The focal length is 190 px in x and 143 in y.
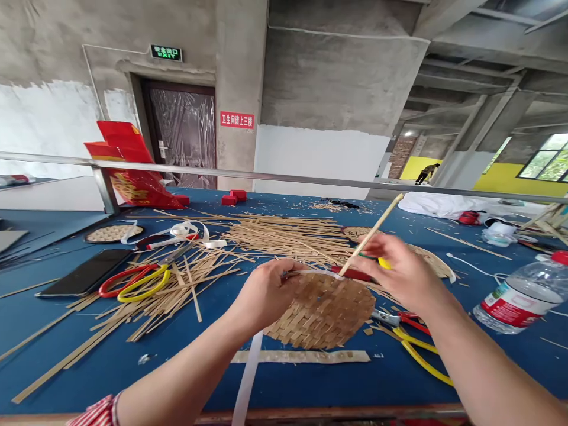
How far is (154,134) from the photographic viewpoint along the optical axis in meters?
2.67

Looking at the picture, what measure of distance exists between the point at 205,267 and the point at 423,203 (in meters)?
1.40

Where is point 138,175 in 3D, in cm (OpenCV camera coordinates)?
(-54.6, -18.6, 67.5)

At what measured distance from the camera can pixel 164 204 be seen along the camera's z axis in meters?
0.80

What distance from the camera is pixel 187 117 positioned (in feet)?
8.32

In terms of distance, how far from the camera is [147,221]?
27.03 inches

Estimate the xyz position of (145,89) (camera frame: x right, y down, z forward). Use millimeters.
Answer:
(-1756, -2081, 2273)

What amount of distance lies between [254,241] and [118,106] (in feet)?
10.25

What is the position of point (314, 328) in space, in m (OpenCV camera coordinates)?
(0.045, 0.229, 0.284)

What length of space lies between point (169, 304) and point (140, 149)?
71.5 cm

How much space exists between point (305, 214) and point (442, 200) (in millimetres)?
936

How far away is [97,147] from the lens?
0.60 meters

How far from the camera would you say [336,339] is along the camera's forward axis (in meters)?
0.29

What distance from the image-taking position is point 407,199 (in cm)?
129.7

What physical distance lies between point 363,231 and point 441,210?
0.79m

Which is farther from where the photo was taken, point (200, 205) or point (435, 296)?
point (200, 205)

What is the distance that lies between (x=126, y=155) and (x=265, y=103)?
2634mm

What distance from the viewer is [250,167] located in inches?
102.95

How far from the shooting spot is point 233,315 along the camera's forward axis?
190 mm
